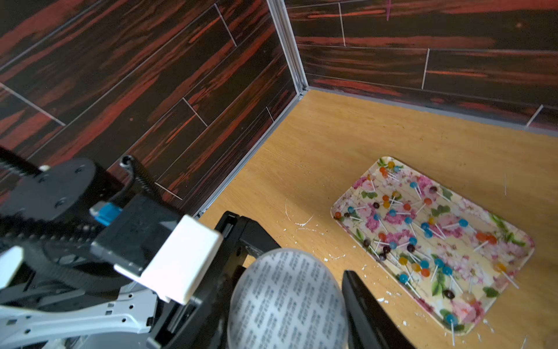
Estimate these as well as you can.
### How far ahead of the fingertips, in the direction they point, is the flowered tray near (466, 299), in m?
Still 0.145 m.

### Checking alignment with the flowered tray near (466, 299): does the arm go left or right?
Right for the flowered tray near (466, 299).

